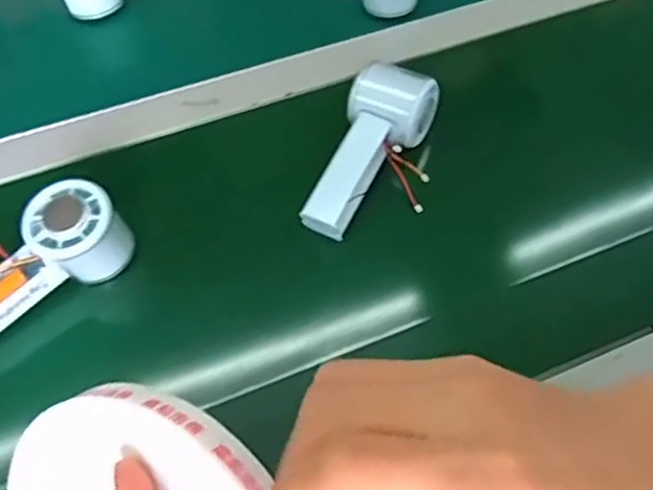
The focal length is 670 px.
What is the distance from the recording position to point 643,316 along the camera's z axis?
1.319m

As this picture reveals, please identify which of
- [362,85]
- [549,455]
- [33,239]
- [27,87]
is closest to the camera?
[549,455]

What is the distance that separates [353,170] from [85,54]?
347 millimetres

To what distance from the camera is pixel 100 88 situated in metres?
0.693

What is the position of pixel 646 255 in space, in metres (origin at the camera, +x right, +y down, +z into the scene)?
(0.662, 0.022, 1.334)

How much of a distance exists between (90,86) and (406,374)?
579 mm

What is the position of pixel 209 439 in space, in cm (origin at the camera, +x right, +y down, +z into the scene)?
(-4.0, 6.7, 24.2)

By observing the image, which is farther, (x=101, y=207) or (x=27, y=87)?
(x=27, y=87)

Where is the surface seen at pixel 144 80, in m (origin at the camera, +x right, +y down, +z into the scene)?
(-0.189, -0.174, 0.703)

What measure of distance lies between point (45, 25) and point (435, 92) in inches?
15.99

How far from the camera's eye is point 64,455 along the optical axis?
0.905ft

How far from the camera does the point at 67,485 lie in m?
0.280

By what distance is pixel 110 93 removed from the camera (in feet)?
2.287

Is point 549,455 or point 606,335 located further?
point 606,335

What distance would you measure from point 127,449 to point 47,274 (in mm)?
259

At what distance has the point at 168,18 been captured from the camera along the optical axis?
70.6 cm

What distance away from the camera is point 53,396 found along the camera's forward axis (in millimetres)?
942

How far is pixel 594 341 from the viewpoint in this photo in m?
1.346

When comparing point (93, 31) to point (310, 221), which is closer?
point (310, 221)

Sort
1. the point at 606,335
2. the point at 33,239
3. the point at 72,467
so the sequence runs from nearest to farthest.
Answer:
1. the point at 72,467
2. the point at 33,239
3. the point at 606,335

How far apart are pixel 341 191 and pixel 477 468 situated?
0.340 m

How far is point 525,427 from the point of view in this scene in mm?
198

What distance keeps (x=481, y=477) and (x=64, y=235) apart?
1.180 ft
